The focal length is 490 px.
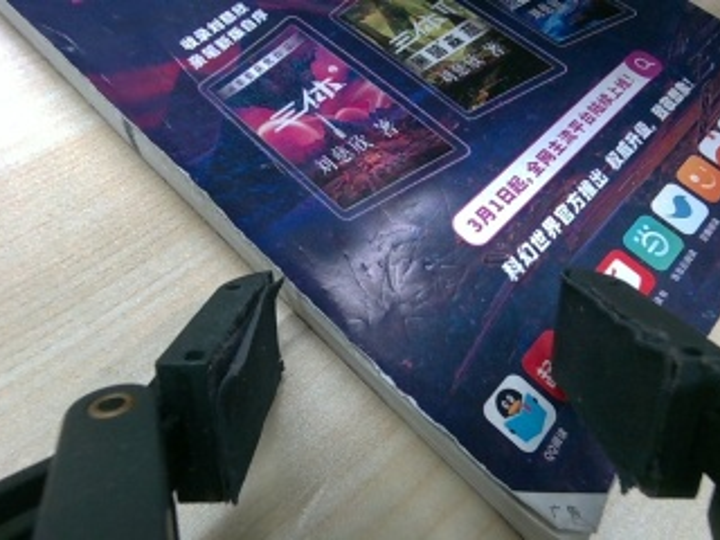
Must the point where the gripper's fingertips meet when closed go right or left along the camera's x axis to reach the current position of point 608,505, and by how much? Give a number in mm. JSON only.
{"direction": "right", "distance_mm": 39}

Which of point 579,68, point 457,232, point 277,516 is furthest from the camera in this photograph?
point 579,68

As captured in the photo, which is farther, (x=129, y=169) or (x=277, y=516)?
(x=129, y=169)

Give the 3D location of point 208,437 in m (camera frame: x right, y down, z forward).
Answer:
(-0.020, 0.022, 0.064)

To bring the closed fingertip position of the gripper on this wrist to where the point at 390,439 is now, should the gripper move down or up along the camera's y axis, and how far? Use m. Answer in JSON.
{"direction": "down", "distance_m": 0.029}

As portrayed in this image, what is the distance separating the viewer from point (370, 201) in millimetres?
121

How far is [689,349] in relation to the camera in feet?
0.21

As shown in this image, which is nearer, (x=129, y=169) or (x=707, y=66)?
(x=129, y=169)

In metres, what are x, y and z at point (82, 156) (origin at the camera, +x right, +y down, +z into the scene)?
(-0.072, -0.030, 0.129)

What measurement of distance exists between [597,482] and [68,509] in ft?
0.30

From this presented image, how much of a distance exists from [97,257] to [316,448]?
0.07 m

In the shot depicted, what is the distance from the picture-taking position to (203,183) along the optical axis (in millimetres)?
119

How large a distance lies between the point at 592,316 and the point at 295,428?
6.3 cm

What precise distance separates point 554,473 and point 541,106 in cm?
10.1

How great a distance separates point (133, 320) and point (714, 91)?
0.18m

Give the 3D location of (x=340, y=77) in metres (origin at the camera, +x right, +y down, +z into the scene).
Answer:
(-0.005, -0.055, 0.139)

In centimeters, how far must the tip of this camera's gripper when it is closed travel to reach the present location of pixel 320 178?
4.0

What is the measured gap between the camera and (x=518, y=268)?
0.384 ft

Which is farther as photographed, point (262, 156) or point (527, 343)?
point (262, 156)

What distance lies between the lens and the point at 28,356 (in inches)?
4.16

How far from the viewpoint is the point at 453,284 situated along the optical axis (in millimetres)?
114

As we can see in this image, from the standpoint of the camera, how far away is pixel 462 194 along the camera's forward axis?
0.12 m

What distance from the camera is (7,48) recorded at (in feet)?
0.47

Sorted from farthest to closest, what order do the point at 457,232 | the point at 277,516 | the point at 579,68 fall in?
the point at 579,68, the point at 457,232, the point at 277,516

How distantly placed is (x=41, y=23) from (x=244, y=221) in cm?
8.6

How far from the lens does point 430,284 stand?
11.3 cm

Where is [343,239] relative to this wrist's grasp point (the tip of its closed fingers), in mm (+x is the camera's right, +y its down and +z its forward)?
(-18, -15, 3)
